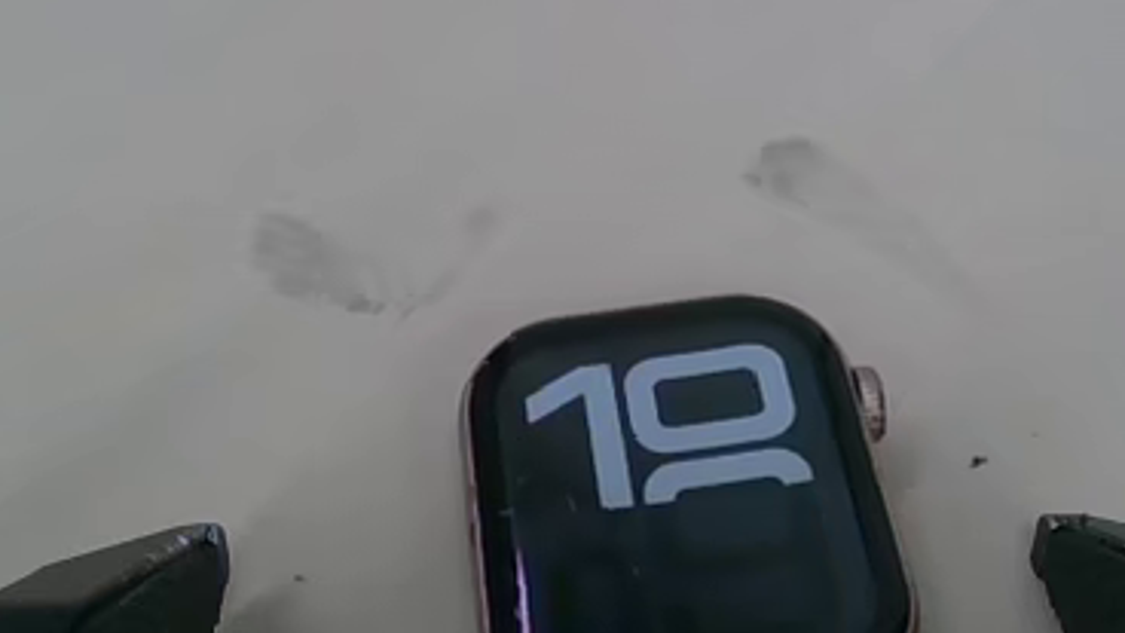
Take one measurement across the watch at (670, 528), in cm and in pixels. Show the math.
Actual size ~ 3.3 cm
Edges: (474, 555), (883, 500)
Apparent size = sqrt((883 - 474)**2 + (555 - 500)**2) = 413 px
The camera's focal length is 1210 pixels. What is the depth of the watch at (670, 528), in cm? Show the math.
Depth = focal length * actual size / apparent size = 1210 * 3.3 / 413 = 9.7 cm
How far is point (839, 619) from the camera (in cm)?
9.0
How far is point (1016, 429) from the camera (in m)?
0.108
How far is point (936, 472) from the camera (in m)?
0.107
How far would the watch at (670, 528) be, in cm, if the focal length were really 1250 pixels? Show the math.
Depth = focal length * actual size / apparent size = 1250 * 3.3 / 413 = 10.0 cm
